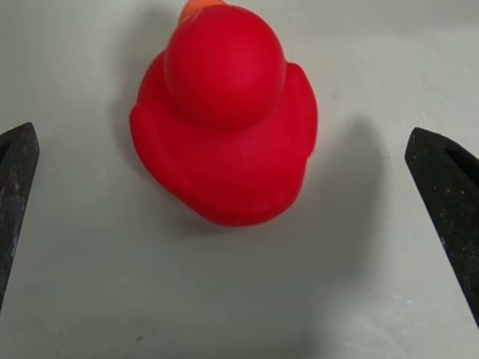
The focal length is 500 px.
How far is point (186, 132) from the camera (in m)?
0.119
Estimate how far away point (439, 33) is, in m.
0.150
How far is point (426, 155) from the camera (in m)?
0.113
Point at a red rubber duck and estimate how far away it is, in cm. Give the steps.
Pixel: (223, 119)
Endpoints: (182, 201), (277, 38)
Size in the image = √((277 − 182)² + (201 − 38)²) = 189 px
Actual size ≈ 4.4 cm
Depth = focal length × actual size ÷ size in the image = 500 × 4.4 ÷ 189 = 11.6 cm
